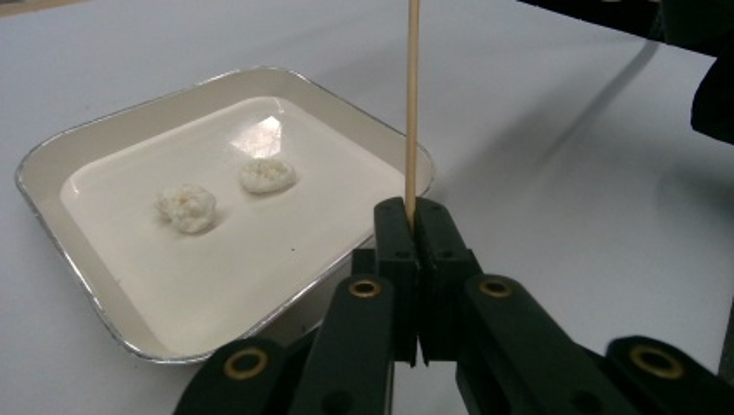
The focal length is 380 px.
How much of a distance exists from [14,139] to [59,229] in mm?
97

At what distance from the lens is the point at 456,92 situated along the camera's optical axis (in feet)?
0.889

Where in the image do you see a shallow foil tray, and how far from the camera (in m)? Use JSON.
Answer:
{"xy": [52, 163], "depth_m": 0.176}

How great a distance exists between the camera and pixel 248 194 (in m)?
0.185

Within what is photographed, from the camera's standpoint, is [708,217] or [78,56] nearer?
[708,217]

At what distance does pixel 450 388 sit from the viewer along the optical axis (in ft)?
0.428

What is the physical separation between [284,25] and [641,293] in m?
0.328

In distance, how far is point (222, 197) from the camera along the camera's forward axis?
7.15 inches

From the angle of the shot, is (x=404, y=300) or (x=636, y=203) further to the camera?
(x=636, y=203)

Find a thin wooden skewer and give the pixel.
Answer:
(412,104)

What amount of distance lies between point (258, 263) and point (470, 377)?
109mm

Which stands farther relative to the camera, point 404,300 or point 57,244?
point 57,244

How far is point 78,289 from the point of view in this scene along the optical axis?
14.7 cm

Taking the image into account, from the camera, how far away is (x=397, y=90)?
26.8 centimetres

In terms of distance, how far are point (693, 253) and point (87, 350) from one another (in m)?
0.261

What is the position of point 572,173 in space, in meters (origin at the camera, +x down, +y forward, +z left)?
(-0.020, 0.216, -0.118)

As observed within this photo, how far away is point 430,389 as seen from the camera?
0.130 m

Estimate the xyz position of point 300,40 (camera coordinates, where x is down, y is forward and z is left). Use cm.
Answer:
(-14.1, 31.5, 5.6)

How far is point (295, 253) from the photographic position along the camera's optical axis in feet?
0.533
